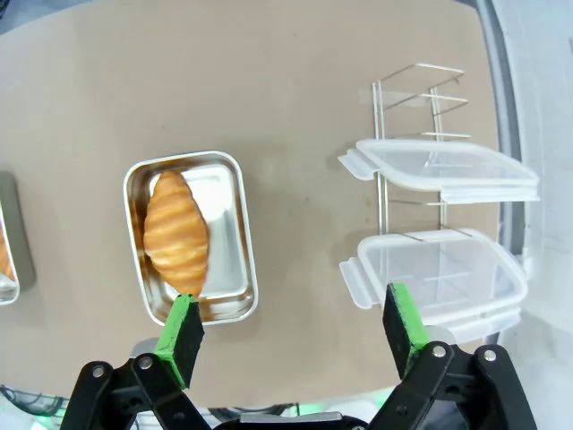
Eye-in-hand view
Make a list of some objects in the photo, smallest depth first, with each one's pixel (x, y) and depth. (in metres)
clear plastic lid: [462, 172]; 0.264 m
clear plastic lid: [449, 276]; 0.324 m
croissant: [175, 238]; 0.332 m
metal tray: [12, 230]; 0.335 m
white wire rack: [441, 105]; 0.396 m
metal tray: [229, 294]; 0.396 m

